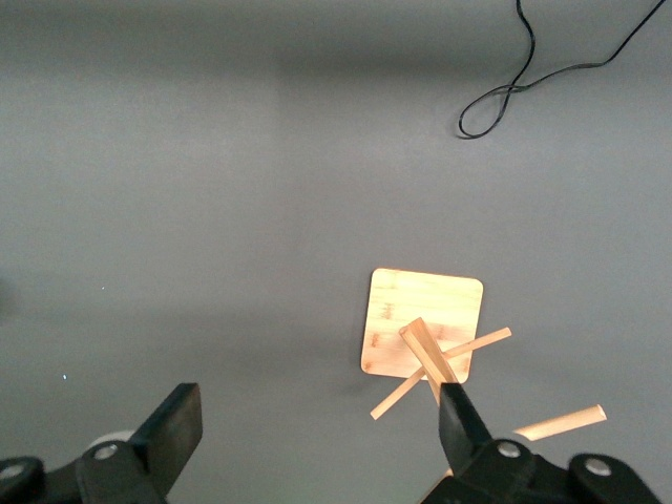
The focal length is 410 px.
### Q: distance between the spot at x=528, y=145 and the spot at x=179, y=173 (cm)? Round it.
That's roughly 49 cm.

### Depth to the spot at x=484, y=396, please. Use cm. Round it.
Maybe 62 cm.

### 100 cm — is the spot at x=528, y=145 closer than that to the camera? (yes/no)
Yes

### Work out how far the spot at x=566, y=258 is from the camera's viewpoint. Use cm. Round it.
Somewhere near 58 cm.

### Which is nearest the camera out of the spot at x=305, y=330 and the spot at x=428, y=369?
The spot at x=428, y=369 sits closer.

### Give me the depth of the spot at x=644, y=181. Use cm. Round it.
Close to 56 cm.

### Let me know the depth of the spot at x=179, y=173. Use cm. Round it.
Close to 58 cm.

